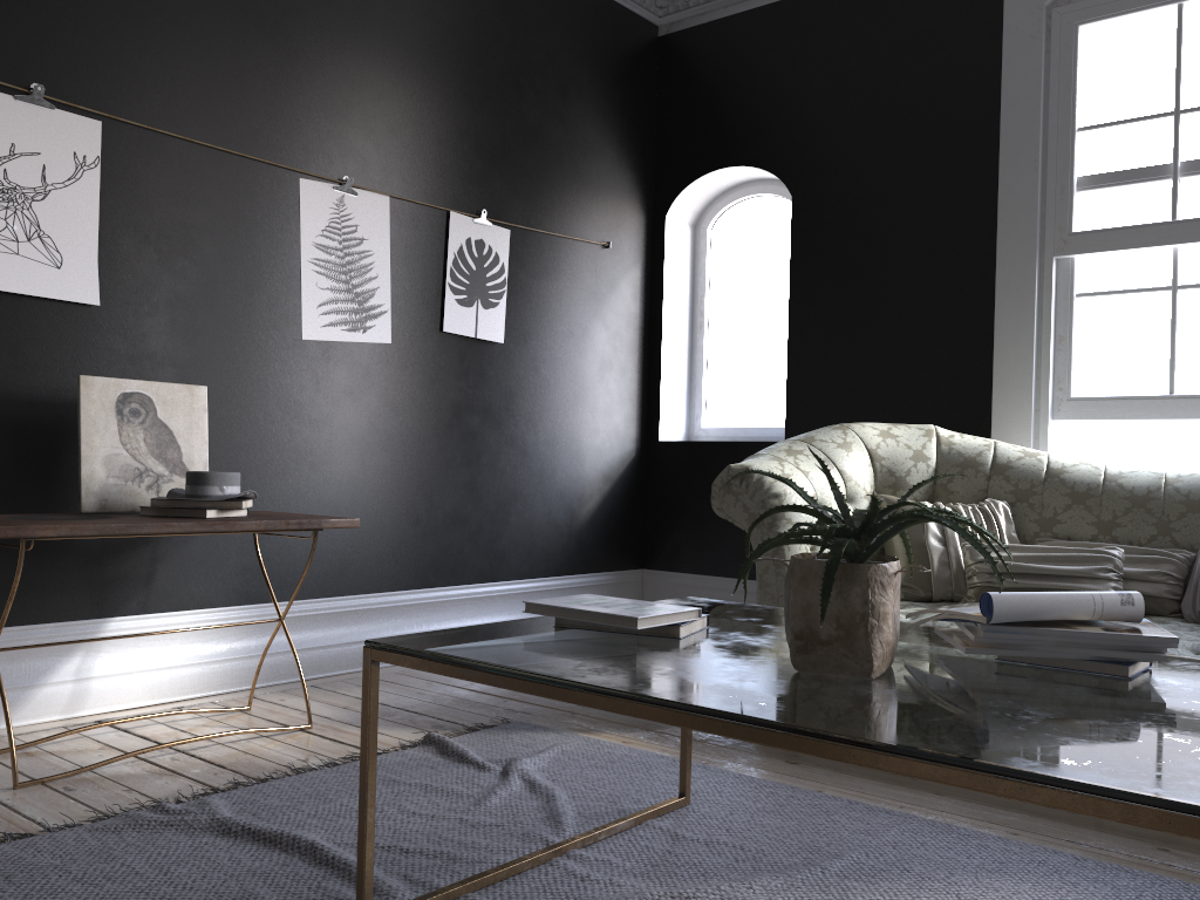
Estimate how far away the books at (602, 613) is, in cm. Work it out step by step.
Edges: (526, 601), (690, 620)
True size ≈ 34.5 cm
Size in pixels = √((690 - 526)² + (620 - 601)²) = 165 px
Focal length ≈ 1040 px
Distance = focal length · true size / size in pixels = 1040 · 34.5 / 165 = 217.5 cm
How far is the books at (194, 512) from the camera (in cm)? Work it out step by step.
Edges: (140, 512), (247, 514)
True size ≈ 35.0 cm
Size in pixels = √((247 - 140)² + (514 - 512)²) = 107 px
Distance = focal length · true size / size in pixels = 1040 · 35.0 / 107 = 340.2 cm
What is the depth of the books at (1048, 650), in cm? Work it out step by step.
Edges: (935, 625), (1162, 660)
True size ≈ 43.5 cm
Size in pixels = √((1162 - 935)² + (660 - 625)²) = 230 px
Distance = focal length · true size / size in pixels = 1040 · 43.5 / 230 = 196.7 cm
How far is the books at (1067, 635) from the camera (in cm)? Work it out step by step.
Edges: (961, 625), (1178, 638)
True size ≈ 40.6 cm
Size in pixels = √((1178 - 961)² + (638 - 625)²) = 217 px
Distance = focal length · true size / size in pixels = 1040 · 40.6 / 217 = 194.6 cm
